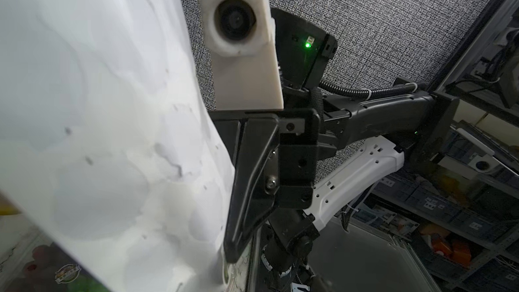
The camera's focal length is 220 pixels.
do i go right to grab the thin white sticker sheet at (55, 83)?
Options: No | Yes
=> No
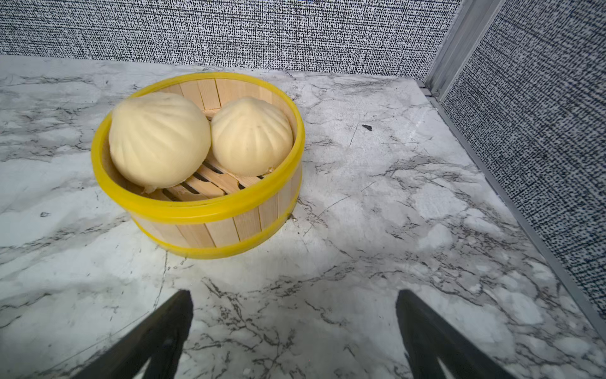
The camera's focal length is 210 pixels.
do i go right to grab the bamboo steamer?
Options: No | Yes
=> No
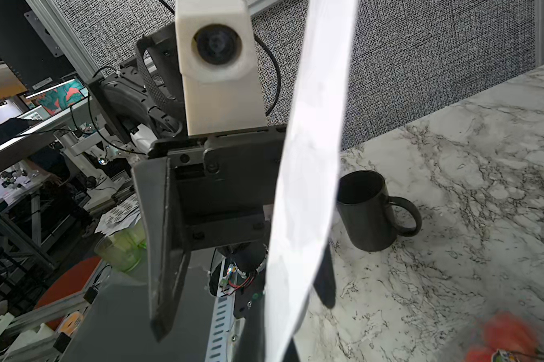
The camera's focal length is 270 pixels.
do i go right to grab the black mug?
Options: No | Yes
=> Yes
